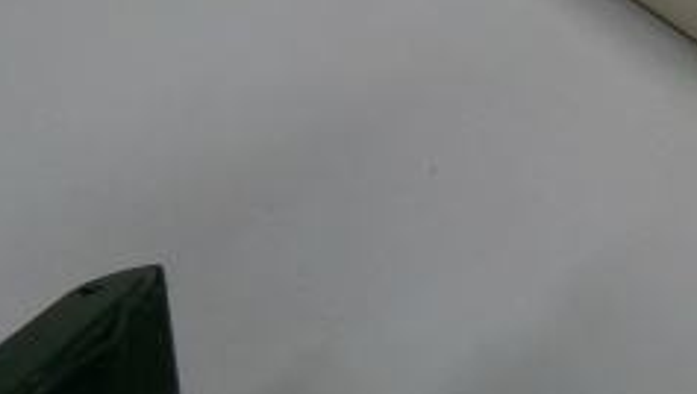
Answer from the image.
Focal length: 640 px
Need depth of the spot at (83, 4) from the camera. Around 19.5 centimetres.
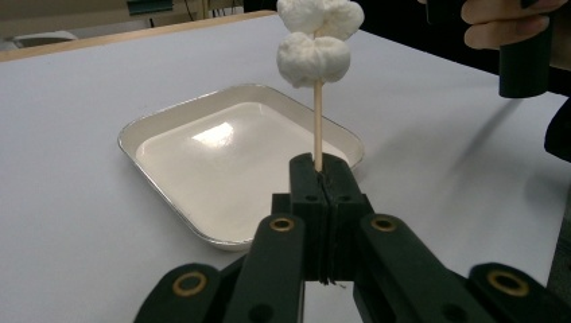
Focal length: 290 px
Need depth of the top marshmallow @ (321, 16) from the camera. Around 10.6 centimetres.
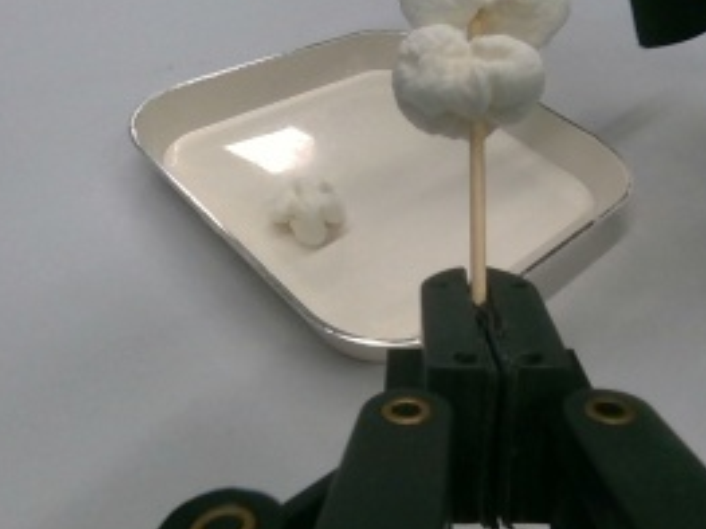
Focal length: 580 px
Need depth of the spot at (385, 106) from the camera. Around 27.0 centimetres.
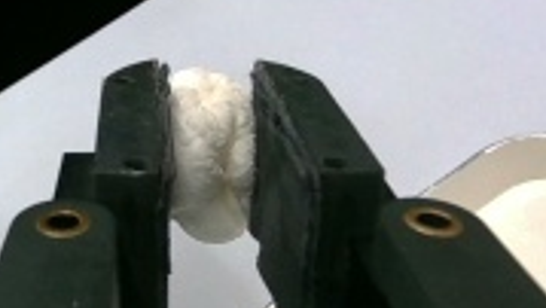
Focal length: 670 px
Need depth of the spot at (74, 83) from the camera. Around 47.8 centimetres.
